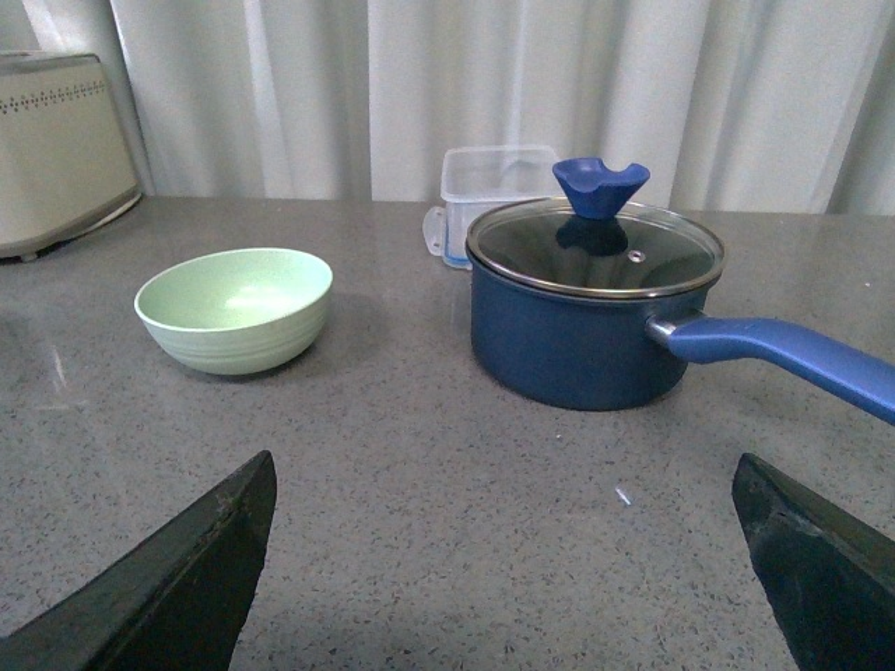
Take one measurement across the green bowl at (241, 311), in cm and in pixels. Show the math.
Actual size ≈ 12.4 cm
Edge pixels: (136, 311), (327, 311)
Apparent size = 327 - 136 = 191 px
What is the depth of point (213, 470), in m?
0.316
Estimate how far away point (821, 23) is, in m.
0.605
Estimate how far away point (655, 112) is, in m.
0.655
